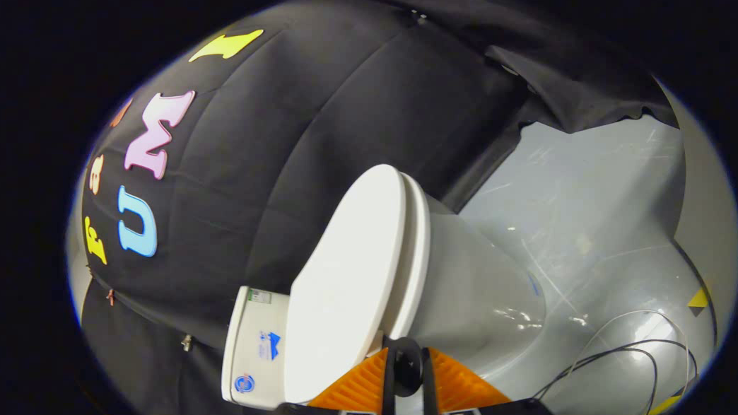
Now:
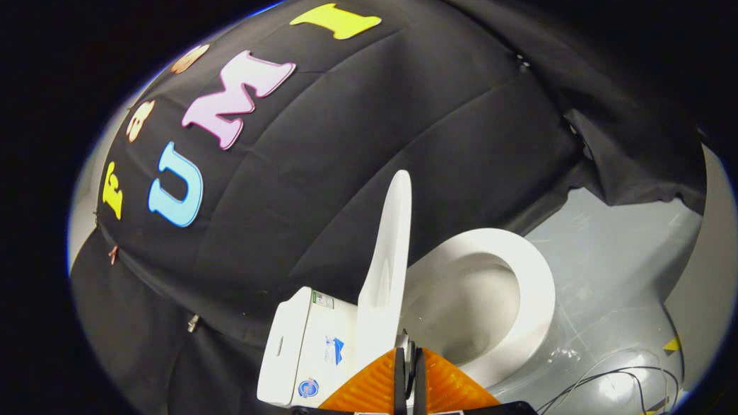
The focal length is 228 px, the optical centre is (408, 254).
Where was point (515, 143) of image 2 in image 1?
[431, 92]
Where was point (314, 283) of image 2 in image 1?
[271, 282]
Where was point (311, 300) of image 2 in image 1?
[246, 298]
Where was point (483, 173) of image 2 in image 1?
[402, 131]
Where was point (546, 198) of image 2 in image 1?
[497, 142]
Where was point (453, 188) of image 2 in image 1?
[372, 154]
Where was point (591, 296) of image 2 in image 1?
[571, 243]
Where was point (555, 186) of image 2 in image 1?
[505, 127]
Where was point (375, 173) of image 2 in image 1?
[286, 160]
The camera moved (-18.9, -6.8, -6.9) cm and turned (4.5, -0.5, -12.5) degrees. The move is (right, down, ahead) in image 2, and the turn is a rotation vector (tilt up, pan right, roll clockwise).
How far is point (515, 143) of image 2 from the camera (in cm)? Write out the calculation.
In image 1: (431, 92)
Lens distortion: too large to triangulate
Estimated depth ~ 68.3 cm
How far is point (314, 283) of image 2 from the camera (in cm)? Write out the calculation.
In image 1: (271, 282)
Lens distortion: too large to triangulate
Estimated depth ~ 86.3 cm
